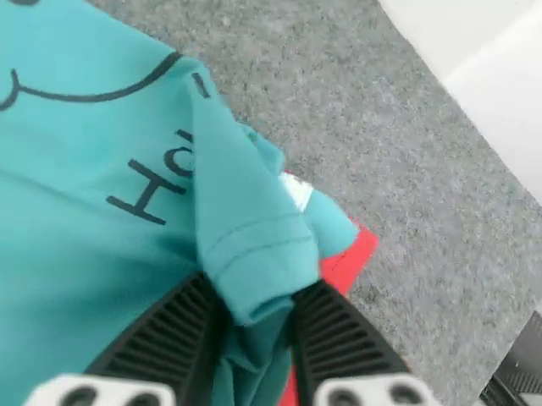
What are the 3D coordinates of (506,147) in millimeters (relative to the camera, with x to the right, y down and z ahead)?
(203, -50, 344)

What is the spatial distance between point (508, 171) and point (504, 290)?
11.1 cm

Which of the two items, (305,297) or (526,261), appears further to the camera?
(526,261)

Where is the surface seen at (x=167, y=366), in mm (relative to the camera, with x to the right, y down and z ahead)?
(-24, 36, 83)

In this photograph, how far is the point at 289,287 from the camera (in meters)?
0.11

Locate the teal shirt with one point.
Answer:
(102, 194)

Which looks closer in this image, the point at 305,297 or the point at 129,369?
the point at 129,369

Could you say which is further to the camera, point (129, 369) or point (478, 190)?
point (478, 190)

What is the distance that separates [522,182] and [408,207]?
0.441 ft

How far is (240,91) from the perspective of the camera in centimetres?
26.9

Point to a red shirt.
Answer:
(347, 263)

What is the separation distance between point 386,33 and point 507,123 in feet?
0.43

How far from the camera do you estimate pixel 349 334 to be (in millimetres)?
93

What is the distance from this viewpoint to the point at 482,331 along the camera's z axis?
0.919ft

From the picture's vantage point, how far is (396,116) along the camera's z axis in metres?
0.32

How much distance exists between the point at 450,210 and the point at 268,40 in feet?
0.64

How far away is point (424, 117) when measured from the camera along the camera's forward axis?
1.075 ft

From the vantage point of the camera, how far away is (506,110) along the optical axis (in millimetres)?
330

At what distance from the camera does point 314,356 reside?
3.50 inches
